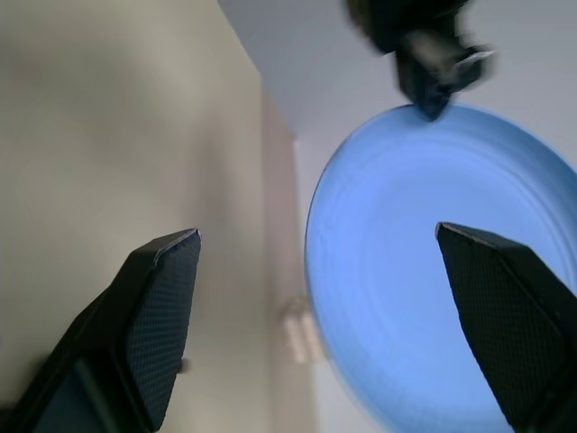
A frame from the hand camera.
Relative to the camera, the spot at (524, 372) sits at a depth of 7 centimetres.
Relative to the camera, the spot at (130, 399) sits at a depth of 6 centimetres.
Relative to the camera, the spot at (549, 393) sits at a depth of 6 centimetres.
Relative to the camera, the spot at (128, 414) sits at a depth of 6 centimetres.
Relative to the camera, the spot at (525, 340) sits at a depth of 7 centimetres.
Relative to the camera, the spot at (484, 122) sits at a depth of 22 centimetres.
